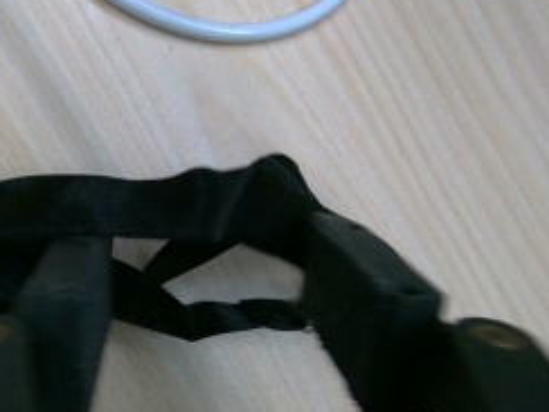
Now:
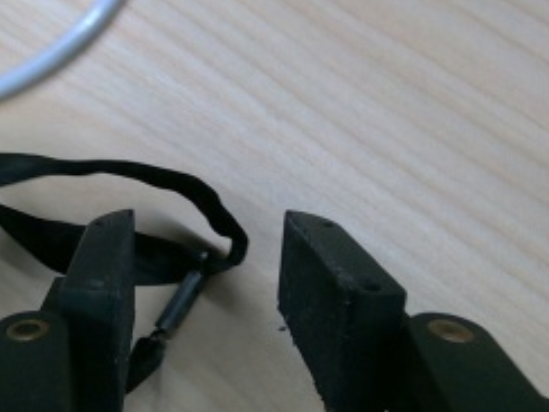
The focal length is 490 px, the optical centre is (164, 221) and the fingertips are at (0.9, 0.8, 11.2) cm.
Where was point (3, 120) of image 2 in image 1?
[215, 64]
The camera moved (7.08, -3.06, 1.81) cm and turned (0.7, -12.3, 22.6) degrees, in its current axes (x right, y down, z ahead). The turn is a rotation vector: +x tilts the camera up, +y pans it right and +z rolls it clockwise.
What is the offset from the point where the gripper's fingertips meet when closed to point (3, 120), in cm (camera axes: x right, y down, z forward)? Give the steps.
Match in image 1: (215, 64)
Lens distortion: small
With the camera's turn undone = (215, 64) rotated by (-0.7, 12.3, -22.6) degrees = (256, 37)
Shift in x = 256 - 3 = 253 px
Pixels from centre = 256 - 164 = 92 px
Depth = (focal length * move right - pixels from centre * move ahead) / shift = (490 * 7.08 - 92 * 1.81) / 253 = (3469.2 - 166.52) / 253 = 3302.68 / 253 = 13.1 cm
Right of the camera = (x - centre x) * depth / focal length = (3 - 164) * 13.1 / 490 = -4.3 cm
Down from the camera = (y - centre y) * depth / focal length = (120 - 221) * 13.1 / 490 = -2.7 cm
Offset = (right, down, depth) - fingertips = (-4.3, -2.7, 13.1) - (0.9, 0.8, 11.2) = (-5.2, -3.5, 1.9) cm
Between the fingers? no
